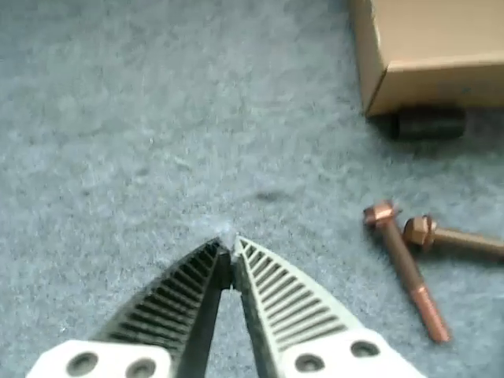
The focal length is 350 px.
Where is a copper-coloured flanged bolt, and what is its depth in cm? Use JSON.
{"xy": [380, 216], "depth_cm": 18.1}
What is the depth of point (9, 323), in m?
0.21
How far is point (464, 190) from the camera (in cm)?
19.3
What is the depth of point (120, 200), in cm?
22.0
